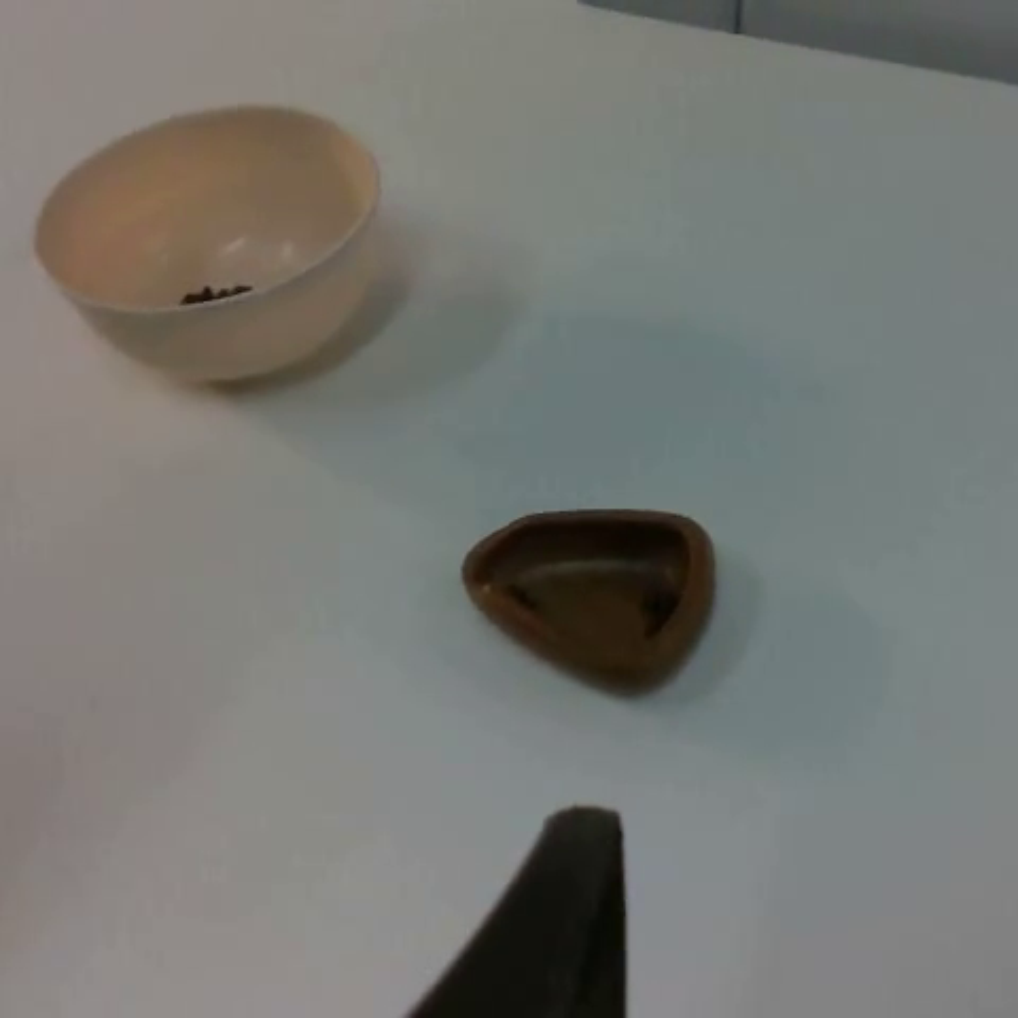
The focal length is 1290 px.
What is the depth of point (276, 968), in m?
0.401
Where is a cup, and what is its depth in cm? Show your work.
Location: (590, 597)
Edge pixels: (474, 601), (713, 601)
Apparent size = 713 - 474 = 239 px
Actual size ≈ 8.9 cm
Depth = focal length * actual size / apparent size = 1290 * 8.9 / 239 = 48.0 cm
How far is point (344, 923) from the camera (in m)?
0.410
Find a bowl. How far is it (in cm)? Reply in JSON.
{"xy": [208, 238], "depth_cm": 61.6}
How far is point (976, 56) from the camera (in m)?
0.748
